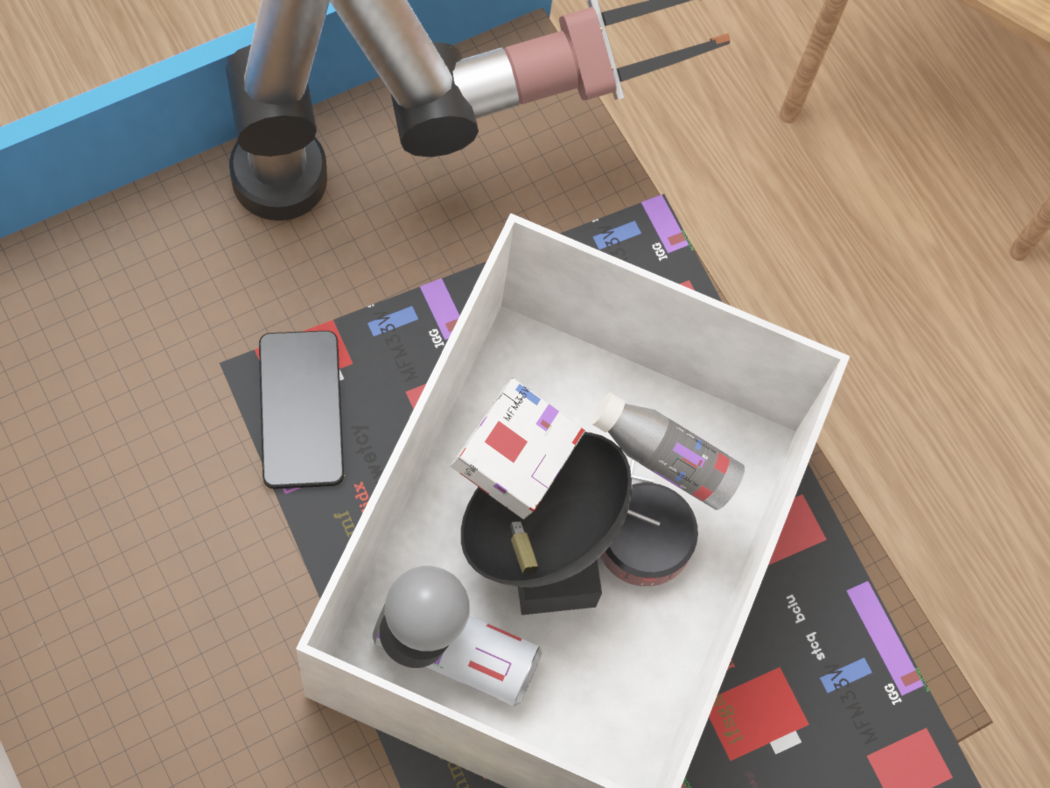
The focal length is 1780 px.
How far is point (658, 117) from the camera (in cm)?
254.8
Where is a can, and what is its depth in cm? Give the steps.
Location: (650, 543)
Edges: (623, 524), (691, 554)
Span in pixels = √((691 − 623)² + (554 − 524)²) = 74 px
True span ≈ 6.3 cm
Distance = focal length × true span / span in pixels = 1780 × 6.3 / 74 = 151.5 cm
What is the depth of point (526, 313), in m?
1.61
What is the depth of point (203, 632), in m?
1.49
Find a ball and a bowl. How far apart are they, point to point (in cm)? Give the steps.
Ball: at (427, 608), depth ≈ 136.2 cm
Bowl: at (556, 521), depth ≈ 147.5 cm
Offset across the image ≈ 11.7 cm
Depth offset = 147.5 − 136.2 = 11.3 cm
Total distance = √(offset across the image² + depth offset²) = √(11.7² + 11.3²) = 16.3 cm
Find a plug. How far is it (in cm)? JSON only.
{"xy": [523, 549], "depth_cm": 144.3}
